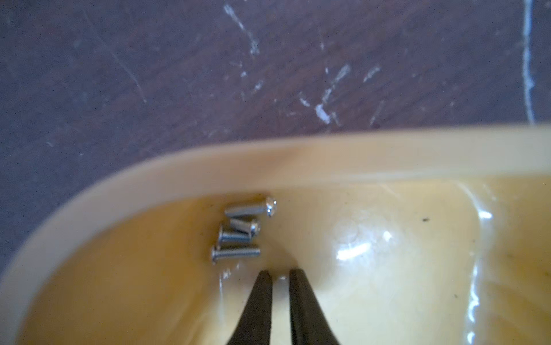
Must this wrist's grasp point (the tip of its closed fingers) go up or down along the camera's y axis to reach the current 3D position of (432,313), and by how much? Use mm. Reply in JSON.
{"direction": "down", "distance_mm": 17}

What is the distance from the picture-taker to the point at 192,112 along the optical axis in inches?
3.47

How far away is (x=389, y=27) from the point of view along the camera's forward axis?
0.261 feet

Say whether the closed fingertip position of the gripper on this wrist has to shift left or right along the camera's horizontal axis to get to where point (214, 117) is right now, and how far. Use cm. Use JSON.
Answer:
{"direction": "left", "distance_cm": 2.9}

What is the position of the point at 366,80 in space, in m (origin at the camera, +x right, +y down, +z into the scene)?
(0.038, -0.036, 0.083)

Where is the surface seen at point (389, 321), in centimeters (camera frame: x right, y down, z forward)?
(5.7, 7.3, 9.9)

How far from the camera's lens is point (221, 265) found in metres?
0.096

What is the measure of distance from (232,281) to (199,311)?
0.023 m

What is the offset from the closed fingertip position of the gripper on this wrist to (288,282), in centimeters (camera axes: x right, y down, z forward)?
(0.6, 0.2, 0.2)

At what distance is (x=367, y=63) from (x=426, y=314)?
118 millimetres

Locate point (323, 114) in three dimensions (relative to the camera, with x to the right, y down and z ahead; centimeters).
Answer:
(2.0, -2.3, 8.6)

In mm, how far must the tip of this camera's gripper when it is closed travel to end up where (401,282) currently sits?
61

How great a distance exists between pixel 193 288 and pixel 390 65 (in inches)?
5.24

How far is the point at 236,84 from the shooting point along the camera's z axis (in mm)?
85

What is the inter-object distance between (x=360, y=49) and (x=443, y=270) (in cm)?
10.4

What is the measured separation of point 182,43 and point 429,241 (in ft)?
0.458

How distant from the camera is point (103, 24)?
0.083 m

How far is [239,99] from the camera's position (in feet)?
0.284

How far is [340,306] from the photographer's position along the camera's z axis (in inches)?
3.88

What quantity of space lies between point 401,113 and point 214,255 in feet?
0.346

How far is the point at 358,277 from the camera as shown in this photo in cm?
9.6

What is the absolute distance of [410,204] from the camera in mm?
88
